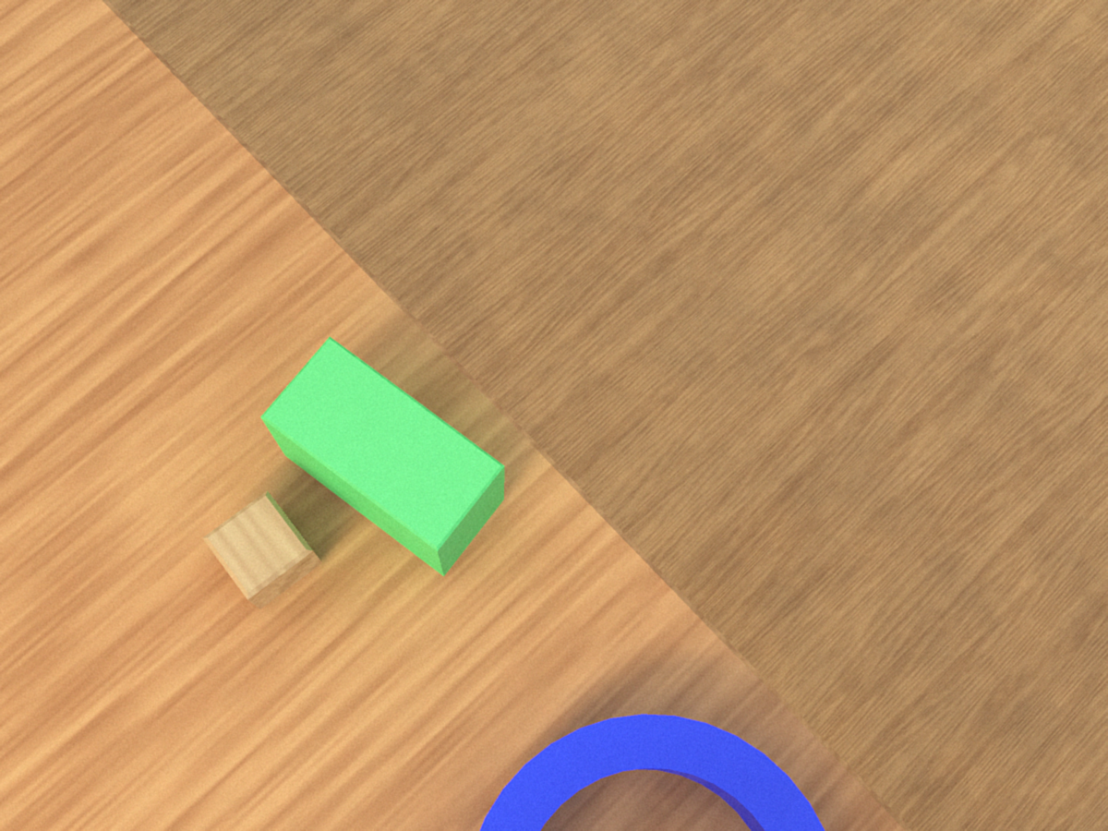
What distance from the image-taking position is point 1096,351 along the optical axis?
1107 mm

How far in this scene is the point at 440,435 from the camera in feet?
1.196

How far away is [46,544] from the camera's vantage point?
39.7 centimetres

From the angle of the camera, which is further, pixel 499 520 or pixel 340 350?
pixel 499 520

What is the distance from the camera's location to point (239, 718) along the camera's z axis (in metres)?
0.385

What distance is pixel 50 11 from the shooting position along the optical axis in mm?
449

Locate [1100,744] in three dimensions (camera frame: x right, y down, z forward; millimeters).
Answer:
(431, 260, 1013)

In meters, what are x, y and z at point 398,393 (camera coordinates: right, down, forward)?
(-0.045, -0.006, 0.368)

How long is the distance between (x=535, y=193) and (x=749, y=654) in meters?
0.434

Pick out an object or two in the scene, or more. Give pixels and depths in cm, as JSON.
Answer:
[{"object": "cube", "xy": [262, 550], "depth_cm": 37.6}]

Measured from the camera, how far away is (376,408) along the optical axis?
14.41 inches

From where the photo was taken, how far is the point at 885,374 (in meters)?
1.093

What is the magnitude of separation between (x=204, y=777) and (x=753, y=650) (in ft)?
2.294

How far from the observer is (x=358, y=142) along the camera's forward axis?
3.719 feet

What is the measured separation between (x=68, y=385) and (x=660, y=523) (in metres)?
0.689

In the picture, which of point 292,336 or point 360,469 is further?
point 292,336

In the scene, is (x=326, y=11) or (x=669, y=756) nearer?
(x=669, y=756)
